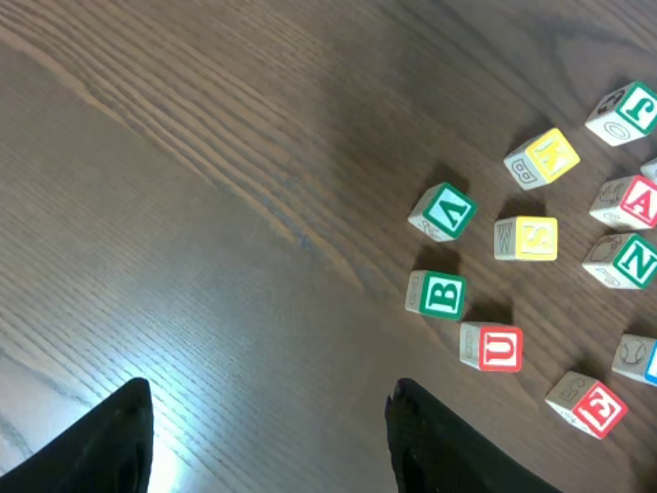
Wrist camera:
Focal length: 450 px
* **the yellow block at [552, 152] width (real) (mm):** 30
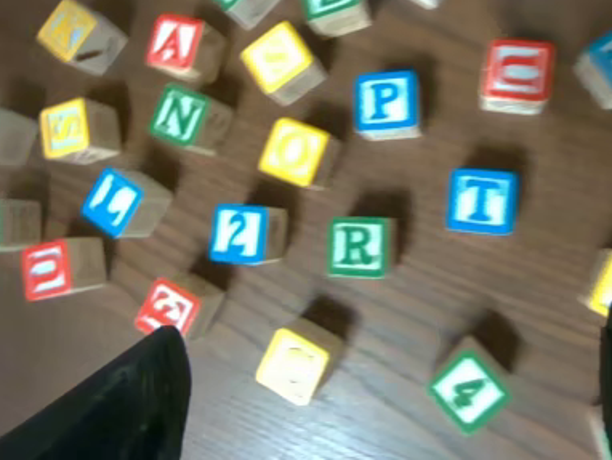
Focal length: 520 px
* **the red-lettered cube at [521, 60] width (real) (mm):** 33
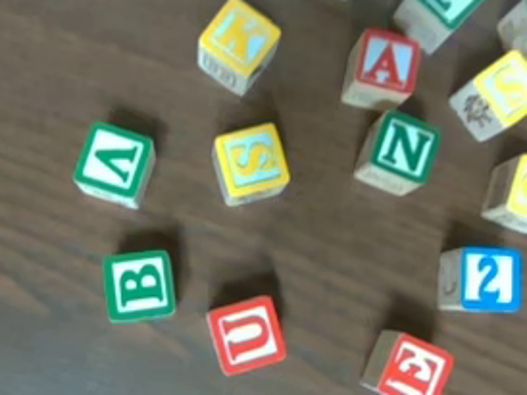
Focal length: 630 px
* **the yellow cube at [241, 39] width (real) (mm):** 32
